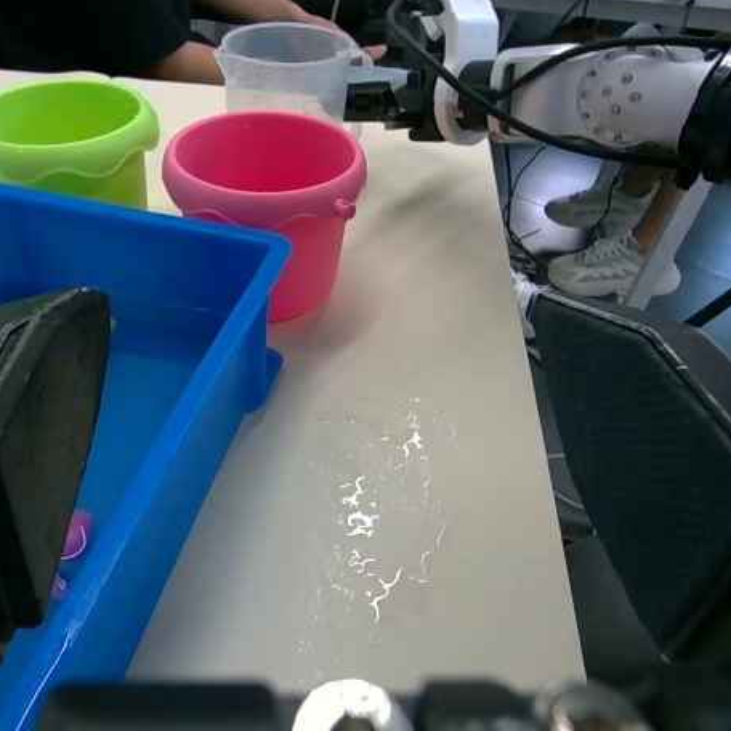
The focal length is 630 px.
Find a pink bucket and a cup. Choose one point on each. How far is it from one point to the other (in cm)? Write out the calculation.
Pink bucket: at (284, 173), depth ~ 39.4 cm
Cup: at (66, 122), depth ~ 42.3 cm
Offset across the image ~ 15.2 cm
Depth offset = 42.3 - 39.4 = 2.9 cm
Total distance = sqrt(offset across the image**2 + depth offset**2) = sqrt(15.2**2 + 2.9**2) = 15.5 cm
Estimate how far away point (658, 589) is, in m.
0.069
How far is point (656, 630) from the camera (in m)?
0.068
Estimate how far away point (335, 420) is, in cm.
32.1
